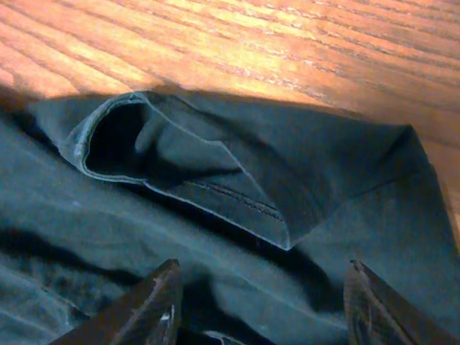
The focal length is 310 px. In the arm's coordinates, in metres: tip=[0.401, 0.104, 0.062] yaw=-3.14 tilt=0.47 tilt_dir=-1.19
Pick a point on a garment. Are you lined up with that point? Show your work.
Garment: at (303, 215)
Spot straight below the gripper: (284, 246)
Offset right in the picture ≈ 0.008 m
Offset up in the picture ≈ 0.014 m
Picture right, in the arm's axes = (cos(yaw), sin(yaw)) = (cos(-3.14), sin(-3.14)) = (-1.000, -0.002)
Picture up, in the arm's axes = (-sin(yaw), cos(yaw)) = (0.002, -1.000)
Move = offset right × picture right + offset up × picture up = 0.008 × (-1.000, -0.002) + 0.014 × (0.002, -1.000) = (-0.008, -0.014) m
New position = tip + move = (0.401, 0.104) + (-0.008, -0.014) = (0.393, 0.090) m
Distance to move = √((-0.008)² + (-0.014)²) = 0.016 m
Lined up (within 0.02 m)? 0.016 < 0.02, so yes
